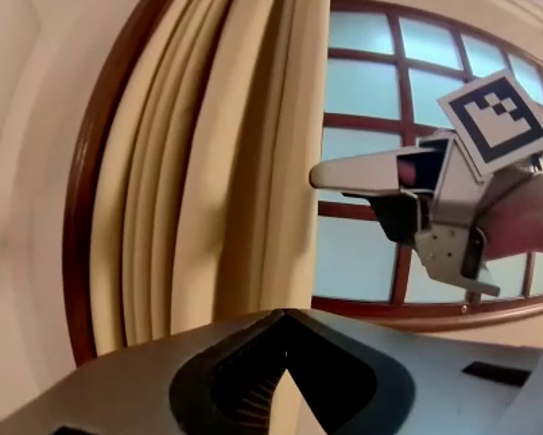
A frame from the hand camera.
Question: What's the z-distance of point (279, 146) from the camera, in cm? A rough figure will do.
Answer: around 31 centimetres

Question: What's the z-distance of the curtain at (251, 136) from the camera, in cm? A rough figure will do.
Answer: around 33 centimetres

Question: What's the z-distance of point (465, 310) from the camera, in cm? A rough figure will do.
Answer: around 45 centimetres

Question: What's the z-distance of point (119, 342) from the camera, in cm? A rough figure will do.
Answer: around 36 centimetres

Question: What's the z-distance of point (169, 229) from the camera, in cm? A rough figure will do.
Answer: around 34 centimetres

